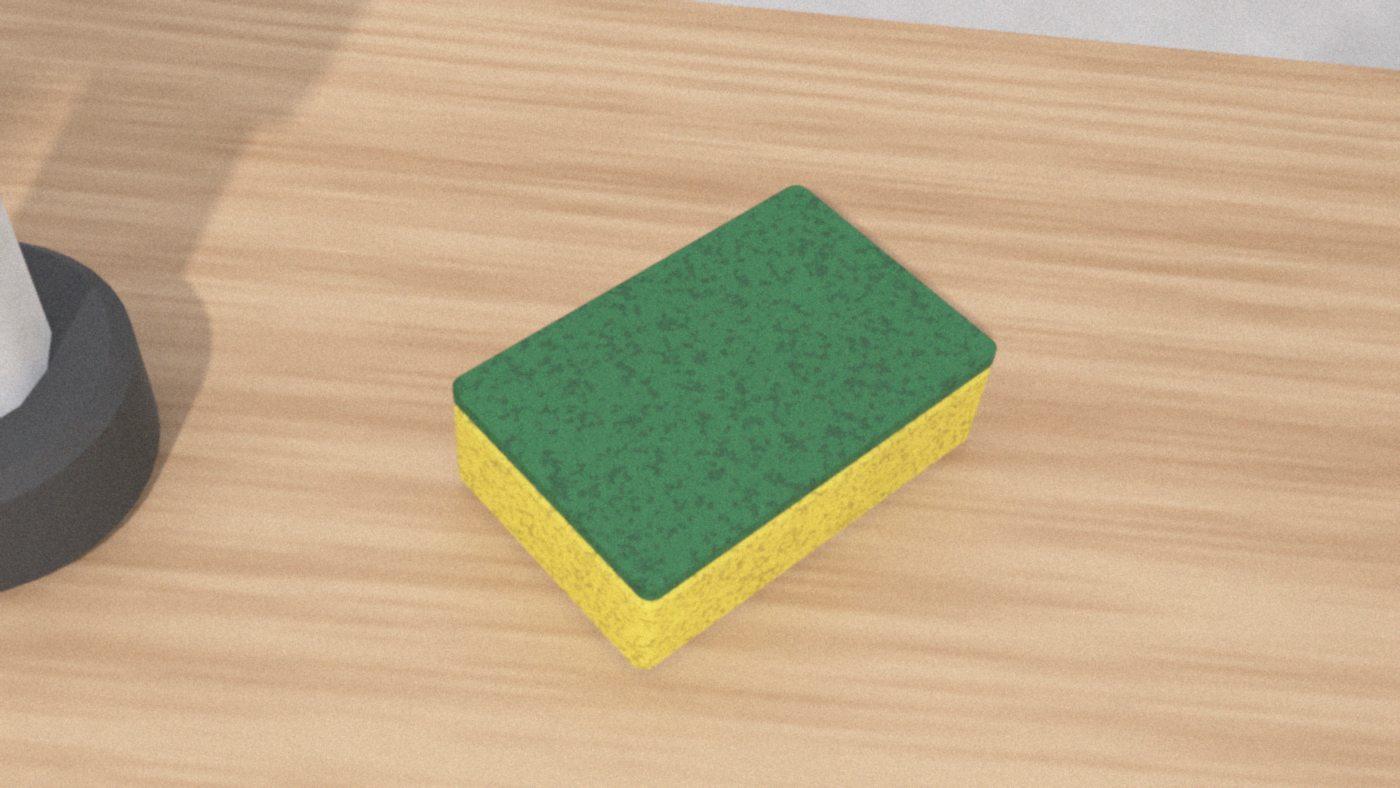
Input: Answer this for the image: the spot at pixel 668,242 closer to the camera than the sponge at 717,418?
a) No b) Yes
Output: a
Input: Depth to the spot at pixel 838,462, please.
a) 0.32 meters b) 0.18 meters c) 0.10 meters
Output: a
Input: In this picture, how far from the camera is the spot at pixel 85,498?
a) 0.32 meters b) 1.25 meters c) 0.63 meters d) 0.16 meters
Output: a
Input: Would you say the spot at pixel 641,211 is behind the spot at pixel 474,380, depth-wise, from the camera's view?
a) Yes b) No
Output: a
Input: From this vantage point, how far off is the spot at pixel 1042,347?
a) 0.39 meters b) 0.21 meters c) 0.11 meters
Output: a
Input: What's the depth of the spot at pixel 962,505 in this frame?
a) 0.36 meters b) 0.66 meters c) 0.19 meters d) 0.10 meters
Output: a
